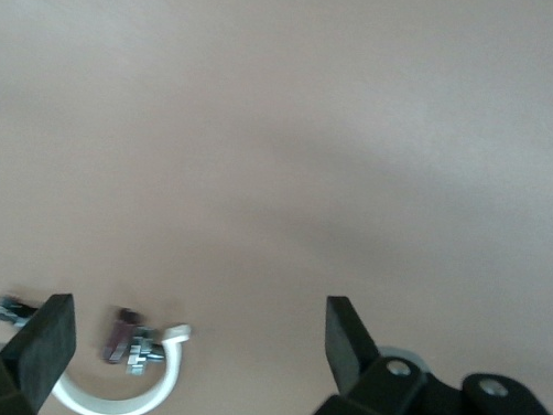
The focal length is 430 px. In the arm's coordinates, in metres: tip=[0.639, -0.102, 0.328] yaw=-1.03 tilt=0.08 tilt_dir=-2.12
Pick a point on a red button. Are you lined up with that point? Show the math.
Red button: pixel (125, 336)
Where the gripper would land: (207, 166)
Error right in the image ~ -0.104 m
Error up in the image ~ -0.200 m
Image right, in the arm's axes = (cos(yaw), sin(yaw)) = (cos(-1.03), sin(-1.03)) = (0.515, -0.857)
Image up, in the arm's axes = (-sin(yaw), cos(yaw)) = (0.857, 0.515)
Move = error right * image right + error up * image up = -0.104 * (0.515, -0.857) + (-0.200) * (0.857, 0.515) = (-0.225, -0.014) m
Target = tip + move = (0.639, -0.102) + (-0.225, -0.014) = (0.414, -0.116) m
Distance to move = sqrt((-0.225)**2 + (-0.014)**2) = 0.225 m
Lined up (within 0.02 m)? 0.225 >= 0.02, so no
